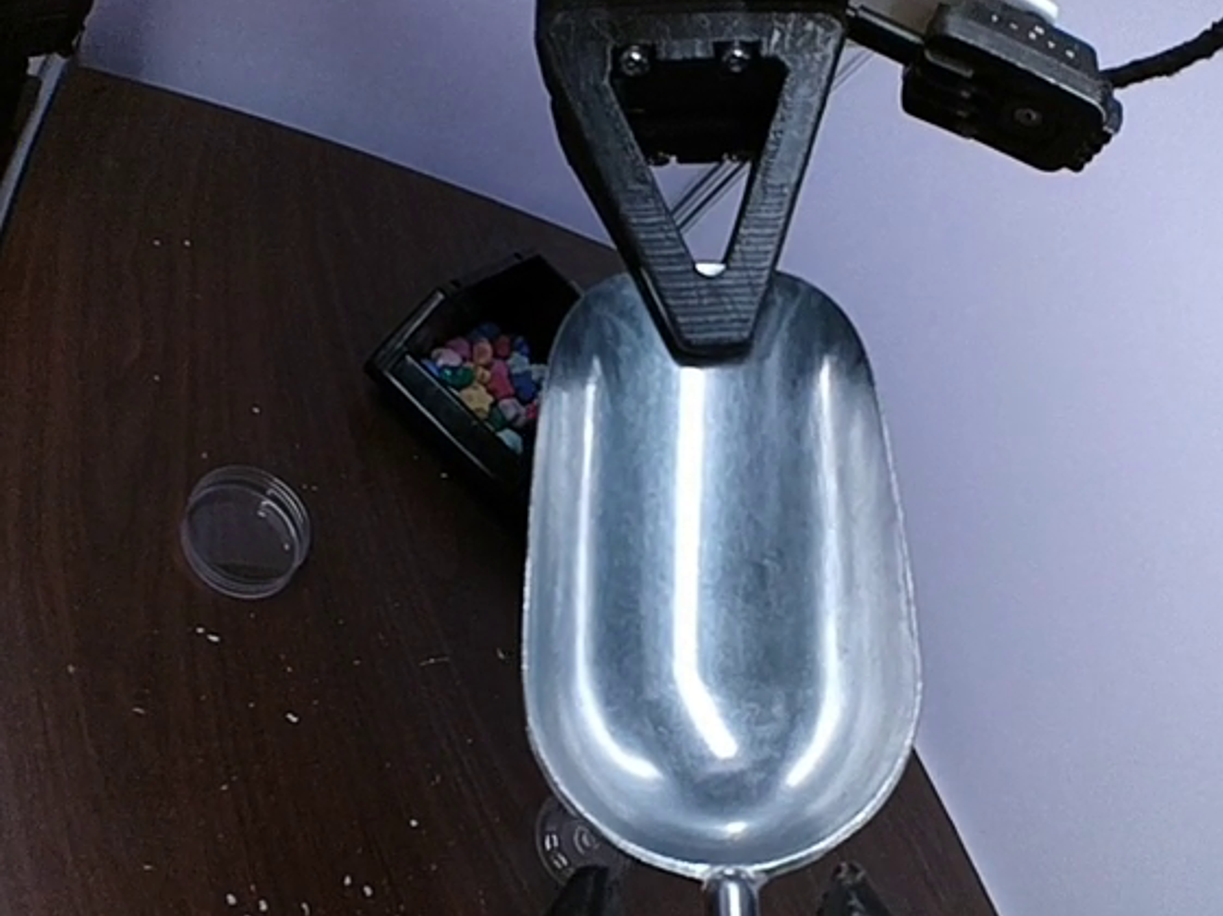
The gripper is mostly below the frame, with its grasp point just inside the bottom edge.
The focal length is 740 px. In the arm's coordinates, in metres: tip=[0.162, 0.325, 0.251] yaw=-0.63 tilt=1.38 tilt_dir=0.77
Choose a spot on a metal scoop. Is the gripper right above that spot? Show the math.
Metal scoop: pixel (724, 657)
Where the gripper would land: (720, 896)
Gap right in the picture ≈ -0.004 m
Gap up in the picture ≈ 0.038 m
Picture right, in the arm's axes = (cos(yaw), sin(yaw)) = (cos(-0.63), sin(-0.63)) = (0.808, -0.589)
Picture up, in the arm's axes = (-sin(yaw), cos(yaw)) = (0.589, 0.808)
Move = gap right · picture right + gap up · picture up = -0.004 · (0.808, -0.589) + 0.038 · (0.589, 0.808) = (0.019, 0.033) m
Goal = tip + move = (0.162, 0.325) + (0.019, 0.033) = (0.181, 0.358) m
Length of the move = √(0.019² + 0.033²) = 0.038 m
Lined up (within 0.02 m)? 0.038 ≥ 0.02, so no
